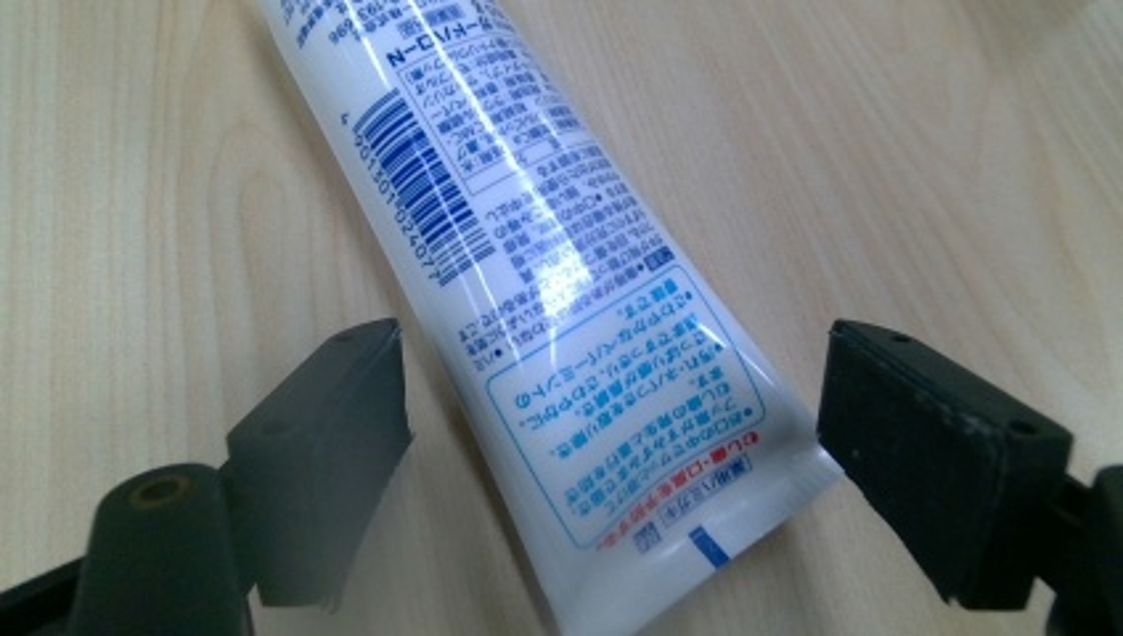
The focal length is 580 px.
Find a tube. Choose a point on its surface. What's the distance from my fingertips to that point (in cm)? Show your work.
Where the fingertips would meet: at (606, 351), depth: about 11.2 cm
Tube: at (642, 420), depth: about 9.9 cm
Forward = object depth - fingertip depth = 9.9 - 11.2 = -1.3 cm
Right of the fingertips: about 0.5 cm
Down from the fingertips: about 1.1 cm
Distance = sqrt(forward^2 + right^2 + down^2) = sqrt((-1.3)^2 + 0.5^2 + 1.1^2) = 1.8 cm
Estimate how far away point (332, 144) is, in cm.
10.6
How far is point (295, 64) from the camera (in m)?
0.11
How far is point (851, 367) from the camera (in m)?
0.08
